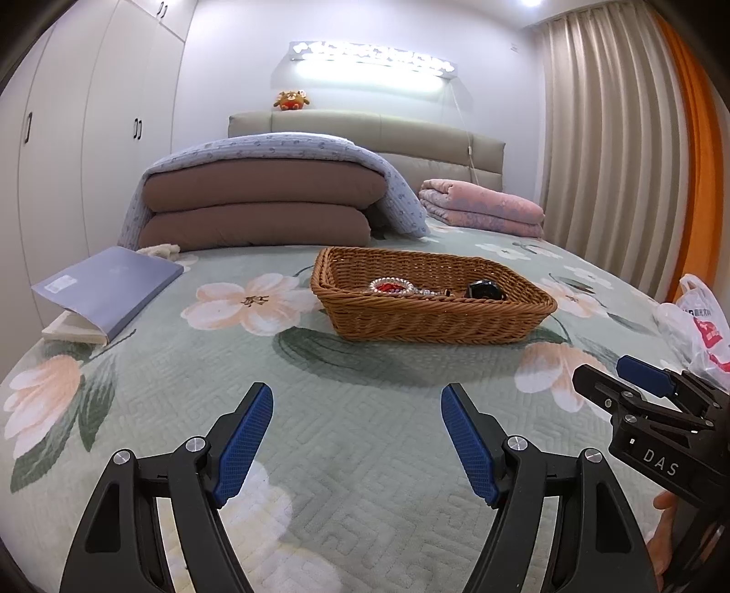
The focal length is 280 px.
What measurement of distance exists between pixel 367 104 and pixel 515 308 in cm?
194.5

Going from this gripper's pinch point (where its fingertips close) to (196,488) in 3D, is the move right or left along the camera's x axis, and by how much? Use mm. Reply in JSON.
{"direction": "left", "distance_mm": 41}

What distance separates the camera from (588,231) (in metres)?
1.397

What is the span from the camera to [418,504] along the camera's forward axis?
0.463 ft

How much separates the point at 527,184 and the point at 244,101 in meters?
2.309

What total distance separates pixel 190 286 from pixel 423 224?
62.5cm

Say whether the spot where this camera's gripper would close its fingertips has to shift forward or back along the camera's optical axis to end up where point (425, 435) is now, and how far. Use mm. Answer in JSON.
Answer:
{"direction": "forward", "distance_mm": 62}

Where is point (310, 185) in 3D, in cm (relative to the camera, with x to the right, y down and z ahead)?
(-12.0, -30.5, 62.6)

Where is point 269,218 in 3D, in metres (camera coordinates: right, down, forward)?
(-0.215, -0.223, 0.623)

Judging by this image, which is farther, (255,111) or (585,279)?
(255,111)

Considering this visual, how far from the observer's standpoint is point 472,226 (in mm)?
1245

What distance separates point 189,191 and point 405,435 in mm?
690

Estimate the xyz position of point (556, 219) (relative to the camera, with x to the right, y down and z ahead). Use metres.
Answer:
(1.551, -0.727, 1.729)

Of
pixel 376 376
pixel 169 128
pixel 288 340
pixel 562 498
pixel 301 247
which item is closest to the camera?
pixel 562 498

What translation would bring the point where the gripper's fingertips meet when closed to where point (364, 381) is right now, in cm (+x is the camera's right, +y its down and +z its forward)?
(0.4, 2.7, 11.5)

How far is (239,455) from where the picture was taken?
0.075 m

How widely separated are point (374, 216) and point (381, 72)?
1.545m

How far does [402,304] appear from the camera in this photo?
253 millimetres

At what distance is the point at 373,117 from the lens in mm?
1481

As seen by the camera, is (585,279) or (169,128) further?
(169,128)

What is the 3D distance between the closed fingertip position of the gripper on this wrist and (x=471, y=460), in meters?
0.065

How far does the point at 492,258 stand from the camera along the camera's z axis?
2.399 feet

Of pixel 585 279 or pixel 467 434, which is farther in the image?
pixel 585 279

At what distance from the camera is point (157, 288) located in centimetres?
37.3

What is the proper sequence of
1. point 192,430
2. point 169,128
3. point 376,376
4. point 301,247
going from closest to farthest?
point 192,430, point 376,376, point 301,247, point 169,128

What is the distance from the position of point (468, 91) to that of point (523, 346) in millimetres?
2225

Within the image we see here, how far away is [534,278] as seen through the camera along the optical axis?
1.946ft
